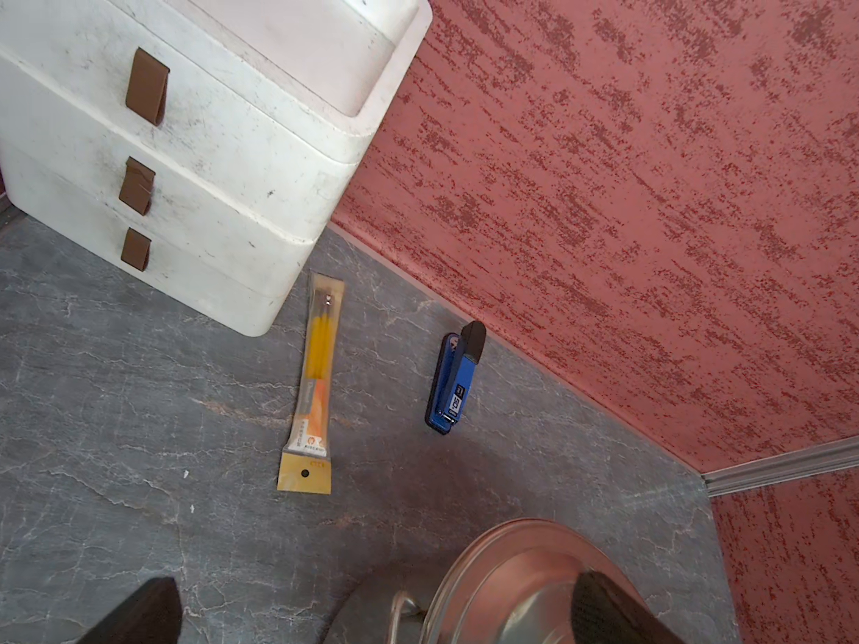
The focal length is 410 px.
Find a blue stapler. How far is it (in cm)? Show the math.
Pixel: (459, 355)
Edge pixels: (439, 431), (468, 324)
Apparent span = sqrt((468 - 439)^2 + (431 - 324)^2) = 111 px
Physical span ≈ 14.6 cm
Depth = focal length * physical span / apparent span = 410 * 14.6 / 111 = 53.9 cm
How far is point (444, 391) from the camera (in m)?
0.524
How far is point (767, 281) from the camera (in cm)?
52.7
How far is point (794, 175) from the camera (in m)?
0.435
